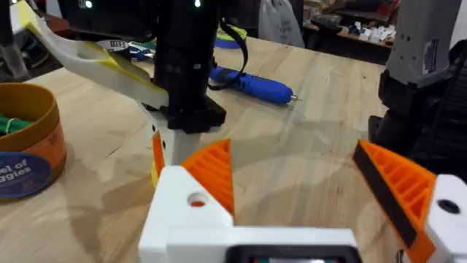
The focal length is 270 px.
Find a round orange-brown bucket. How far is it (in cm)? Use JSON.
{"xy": [33, 150], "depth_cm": 30.1}
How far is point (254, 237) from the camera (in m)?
0.10
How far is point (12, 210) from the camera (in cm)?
31.4
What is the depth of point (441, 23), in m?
0.32
